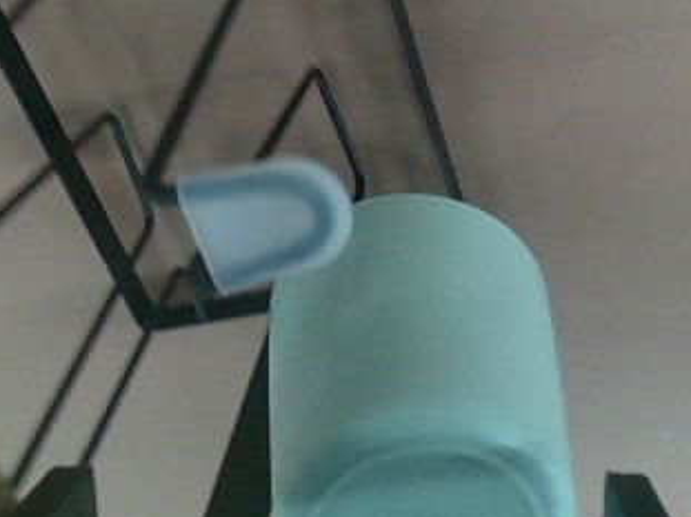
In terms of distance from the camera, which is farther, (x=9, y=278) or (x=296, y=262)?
(x=9, y=278)

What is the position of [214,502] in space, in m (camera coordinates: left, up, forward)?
(0.034, -0.065, 0.240)

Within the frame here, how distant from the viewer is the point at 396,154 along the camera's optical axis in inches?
11.50

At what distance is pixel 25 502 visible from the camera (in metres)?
0.142

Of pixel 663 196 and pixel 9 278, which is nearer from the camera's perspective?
pixel 663 196

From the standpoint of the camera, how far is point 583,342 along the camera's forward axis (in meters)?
0.329

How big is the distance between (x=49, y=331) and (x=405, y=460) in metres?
0.231

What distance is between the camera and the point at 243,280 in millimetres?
145

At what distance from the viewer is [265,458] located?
0.833 ft

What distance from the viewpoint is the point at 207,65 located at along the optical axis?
27.9 centimetres

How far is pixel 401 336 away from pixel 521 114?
0.416 feet

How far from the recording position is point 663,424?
1.139 ft

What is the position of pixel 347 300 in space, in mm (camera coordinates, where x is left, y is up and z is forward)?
(-1, -9, 191)

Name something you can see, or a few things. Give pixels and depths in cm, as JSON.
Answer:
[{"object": "mint green cup", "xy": [412, 396], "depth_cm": 16.8}, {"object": "rack", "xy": [34, 100], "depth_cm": 29.3}]

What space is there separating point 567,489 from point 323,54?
0.161 meters

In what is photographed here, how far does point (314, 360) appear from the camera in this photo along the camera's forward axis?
18.7 centimetres

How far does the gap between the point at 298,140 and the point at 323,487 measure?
148 mm

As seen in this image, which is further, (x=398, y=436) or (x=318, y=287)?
(x=318, y=287)
